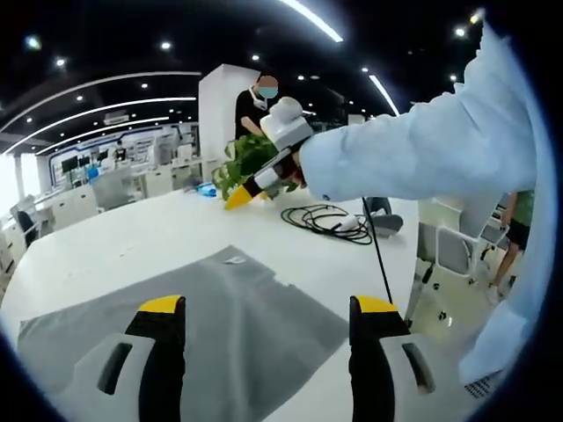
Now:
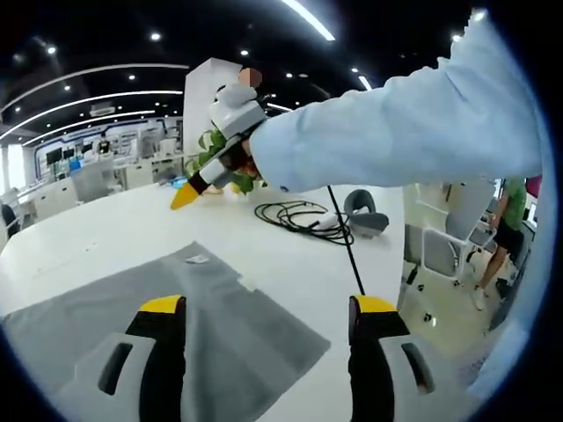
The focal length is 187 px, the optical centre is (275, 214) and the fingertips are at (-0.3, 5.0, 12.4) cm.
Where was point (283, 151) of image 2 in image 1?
[329, 165]
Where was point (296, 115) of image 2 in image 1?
[340, 134]
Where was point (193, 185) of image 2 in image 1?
[248, 190]
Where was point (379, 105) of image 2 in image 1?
[407, 130]
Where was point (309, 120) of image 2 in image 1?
[351, 139]
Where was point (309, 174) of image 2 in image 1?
[349, 186]
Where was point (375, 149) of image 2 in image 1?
[403, 168]
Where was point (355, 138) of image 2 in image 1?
[388, 158]
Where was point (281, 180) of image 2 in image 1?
[325, 190]
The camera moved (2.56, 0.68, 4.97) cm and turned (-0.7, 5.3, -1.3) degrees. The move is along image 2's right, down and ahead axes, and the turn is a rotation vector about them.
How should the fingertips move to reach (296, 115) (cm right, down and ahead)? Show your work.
Match in image 1: (340, 134)
Lens distortion: too large to triangulate
Estimated depth ~ 20.1 cm
Right of the camera ~ 2.4 cm
Down from the camera ~ -11.8 cm
From the fingertips = (right, down, depth) - fingertips = (2.4, -11.8, 20.1) - (-0.3, 5.0, 12.4) = (2.7, -16.8, 7.7) cm
Would the fingertips close on that exact spot? no
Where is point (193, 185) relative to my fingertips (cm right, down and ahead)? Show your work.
Match in image 1: (248, 190)
Lens distortion: too large to triangulate
Estimated depth ~ 22.7 cm
Right of the camera ~ -10.9 cm
Down from the camera ~ -3.8 cm
From the fingertips = (right, down, depth) - fingertips = (-10.9, -3.8, 22.7) - (-0.3, 5.0, 12.4) = (-10.6, -8.8, 10.3) cm
Would the fingertips close on that exact spot? no
